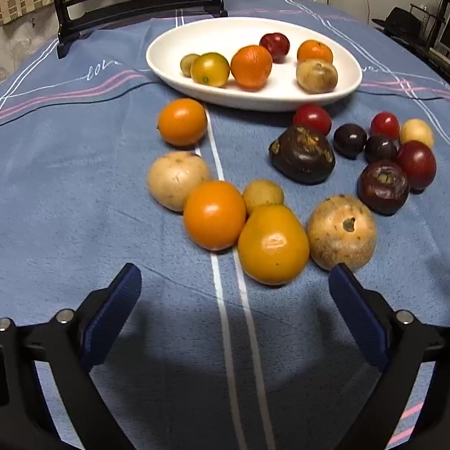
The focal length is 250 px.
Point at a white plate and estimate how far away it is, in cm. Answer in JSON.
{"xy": [224, 35], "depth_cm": 31.7}
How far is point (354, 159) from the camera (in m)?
0.196
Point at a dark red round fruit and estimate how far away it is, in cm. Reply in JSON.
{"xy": [416, 158], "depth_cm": 15.7}
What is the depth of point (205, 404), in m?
0.089
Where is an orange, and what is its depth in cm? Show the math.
Position in the image: (215, 208)
Endpoints: (199, 245), (228, 183)
Span in pixels = √((228 − 199)² + (245 − 183)²) = 68 px
Physical span ≈ 3.7 cm
Depth = focal length × physical span / span in pixels = 250 × 3.7 / 68 = 13.6 cm
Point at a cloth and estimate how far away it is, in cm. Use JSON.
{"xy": [221, 367], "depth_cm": 10.2}
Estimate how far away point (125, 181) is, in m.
0.172
